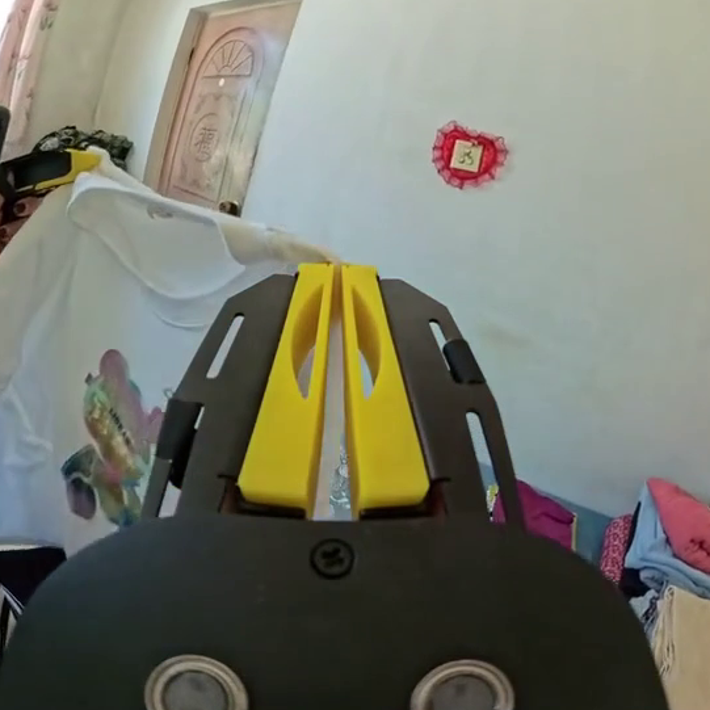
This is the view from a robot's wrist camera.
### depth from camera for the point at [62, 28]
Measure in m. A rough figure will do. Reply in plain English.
The distance between the lens and the point at [62, 28] is 1.5 m.

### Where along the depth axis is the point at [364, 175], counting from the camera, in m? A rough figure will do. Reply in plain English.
The point at [364, 175] sits 1.4 m from the camera.

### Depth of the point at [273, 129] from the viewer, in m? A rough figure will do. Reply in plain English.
The point at [273, 129] appears at a camera distance of 1.6 m.

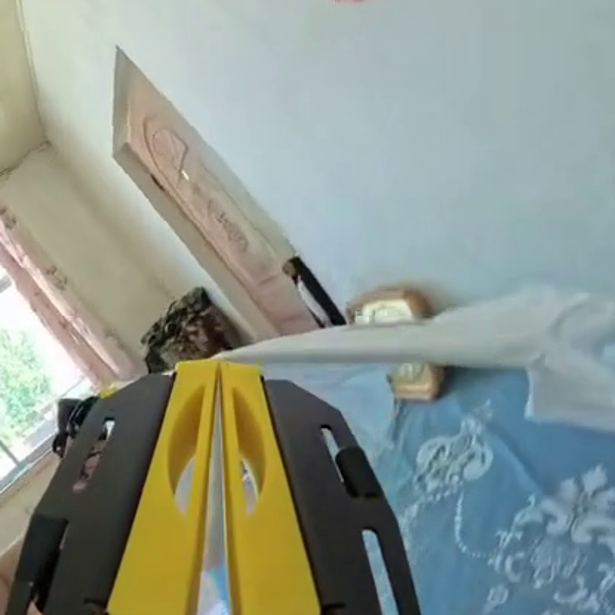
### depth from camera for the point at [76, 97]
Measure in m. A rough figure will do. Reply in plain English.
The distance between the lens and the point at [76, 97] is 2.2 m.

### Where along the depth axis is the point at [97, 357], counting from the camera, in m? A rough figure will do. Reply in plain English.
The point at [97, 357] sits 3.1 m from the camera.

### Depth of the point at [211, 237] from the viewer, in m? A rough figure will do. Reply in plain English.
The point at [211, 237] appears at a camera distance of 2.5 m.

